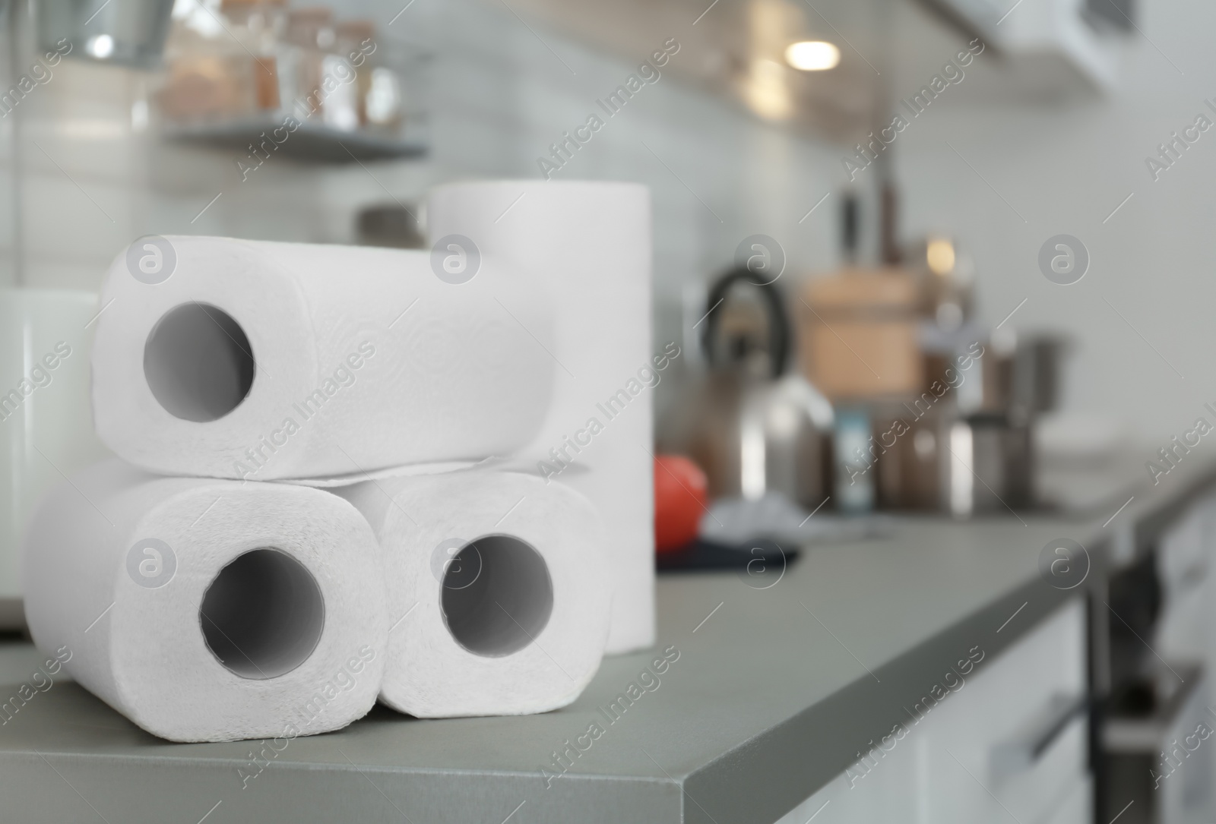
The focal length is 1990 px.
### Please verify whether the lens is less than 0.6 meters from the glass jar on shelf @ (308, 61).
nope

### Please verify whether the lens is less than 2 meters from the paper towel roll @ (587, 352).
yep

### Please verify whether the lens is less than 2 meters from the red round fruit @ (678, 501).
yep

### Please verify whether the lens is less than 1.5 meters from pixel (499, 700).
yep

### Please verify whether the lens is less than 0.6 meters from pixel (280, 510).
nope

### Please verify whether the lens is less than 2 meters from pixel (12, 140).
yep

